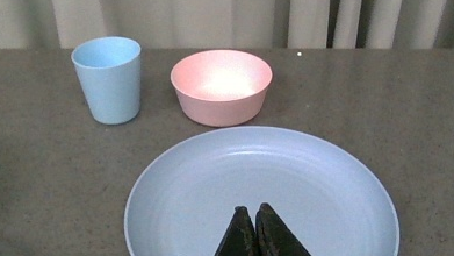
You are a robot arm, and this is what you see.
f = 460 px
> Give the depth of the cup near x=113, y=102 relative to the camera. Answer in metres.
0.518
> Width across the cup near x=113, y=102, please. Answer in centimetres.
6.5
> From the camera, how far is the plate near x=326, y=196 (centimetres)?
42.3
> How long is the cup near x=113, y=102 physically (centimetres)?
10.1
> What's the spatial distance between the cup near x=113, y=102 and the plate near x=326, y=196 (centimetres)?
25.2
